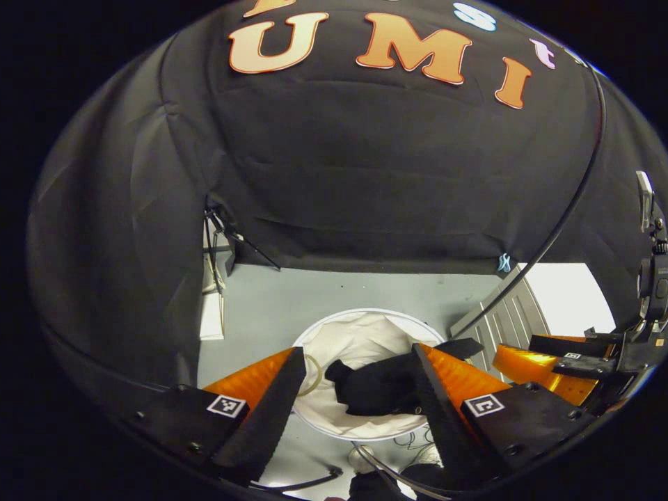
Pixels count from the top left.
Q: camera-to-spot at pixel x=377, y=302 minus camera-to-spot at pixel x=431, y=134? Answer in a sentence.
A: Relative to the spot at pixel x=431, y=134, the spot at pixel x=377, y=302 is further back by 43.0 centimetres.
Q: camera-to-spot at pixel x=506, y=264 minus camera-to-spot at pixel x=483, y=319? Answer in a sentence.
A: Relative to the spot at pixel x=483, y=319, the spot at pixel x=506, y=264 is further back by 41.0 centimetres.
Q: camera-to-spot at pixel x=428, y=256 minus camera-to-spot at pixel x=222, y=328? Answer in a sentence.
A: Relative to the spot at pixel x=222, y=328, the spot at pixel x=428, y=256 is further back by 23.3 centimetres.
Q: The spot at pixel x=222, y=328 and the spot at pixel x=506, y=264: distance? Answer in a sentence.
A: The spot at pixel x=506, y=264 lies at a distance from the spot at pixel x=222, y=328 of about 155.9 centimetres.
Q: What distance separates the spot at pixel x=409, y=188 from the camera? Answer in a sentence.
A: The camera sees the spot at pixel x=409, y=188 at a depth of 79.3 centimetres.
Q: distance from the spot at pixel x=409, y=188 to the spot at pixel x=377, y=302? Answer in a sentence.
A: A straight line from the spot at pixel x=409, y=188 to the spot at pixel x=377, y=302 would be 61.5 centimetres long.
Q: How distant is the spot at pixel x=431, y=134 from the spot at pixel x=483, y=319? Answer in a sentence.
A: The distance of the spot at pixel x=483, y=319 from the spot at pixel x=431, y=134 is about 74.8 centimetres.
